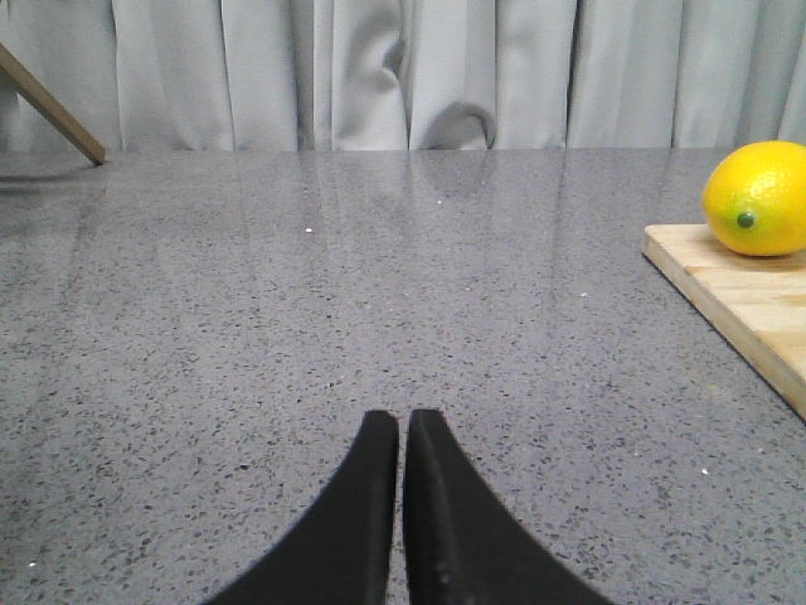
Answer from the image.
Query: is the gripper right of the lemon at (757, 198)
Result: No
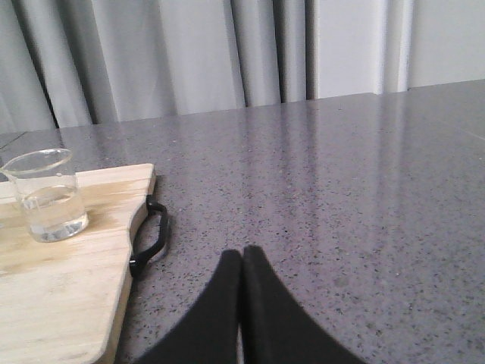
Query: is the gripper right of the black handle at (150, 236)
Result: Yes
